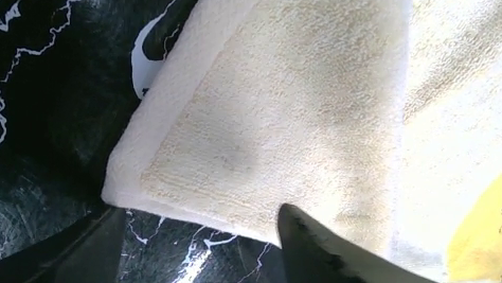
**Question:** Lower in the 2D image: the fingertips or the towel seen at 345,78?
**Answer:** the fingertips

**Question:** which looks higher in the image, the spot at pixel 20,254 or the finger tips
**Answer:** the finger tips

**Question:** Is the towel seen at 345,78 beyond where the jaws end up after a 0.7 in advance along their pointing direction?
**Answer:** yes

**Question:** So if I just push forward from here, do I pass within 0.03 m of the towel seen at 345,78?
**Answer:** no

